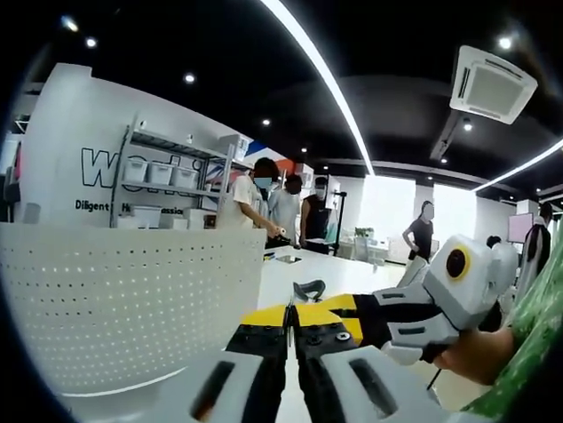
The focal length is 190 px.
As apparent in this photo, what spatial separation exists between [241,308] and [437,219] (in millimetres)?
6053

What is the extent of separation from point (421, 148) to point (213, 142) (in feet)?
14.140

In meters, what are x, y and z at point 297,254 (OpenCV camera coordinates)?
(0.153, 0.426, 1.822)

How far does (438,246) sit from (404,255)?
50.95 inches

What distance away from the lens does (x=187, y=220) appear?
234.0 cm

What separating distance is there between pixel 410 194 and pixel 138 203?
656.0cm

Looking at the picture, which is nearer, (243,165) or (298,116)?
(243,165)

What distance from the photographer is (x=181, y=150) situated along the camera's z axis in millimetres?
2298

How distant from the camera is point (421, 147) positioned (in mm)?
3073

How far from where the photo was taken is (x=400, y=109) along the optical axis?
2178 millimetres

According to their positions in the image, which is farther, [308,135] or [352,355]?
[308,135]

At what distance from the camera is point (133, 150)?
1.838m

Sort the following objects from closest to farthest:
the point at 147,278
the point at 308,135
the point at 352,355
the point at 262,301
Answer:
the point at 352,355 → the point at 147,278 → the point at 262,301 → the point at 308,135

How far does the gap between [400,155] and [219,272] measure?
4954mm

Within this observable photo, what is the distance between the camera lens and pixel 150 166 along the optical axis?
1.714m

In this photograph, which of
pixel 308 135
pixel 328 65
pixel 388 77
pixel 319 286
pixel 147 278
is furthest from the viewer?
pixel 308 135

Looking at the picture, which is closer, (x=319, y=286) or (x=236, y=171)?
(x=319, y=286)

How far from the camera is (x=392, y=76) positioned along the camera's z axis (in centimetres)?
153.4

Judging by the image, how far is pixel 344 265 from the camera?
1.611 meters

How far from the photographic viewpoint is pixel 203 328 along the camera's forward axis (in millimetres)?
367

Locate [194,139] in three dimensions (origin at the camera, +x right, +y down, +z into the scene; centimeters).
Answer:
(-142.1, -117.4, 269.0)

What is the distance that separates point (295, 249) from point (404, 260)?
4.450 metres

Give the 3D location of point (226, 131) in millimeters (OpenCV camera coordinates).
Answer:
(-1040, -1523, 3229)
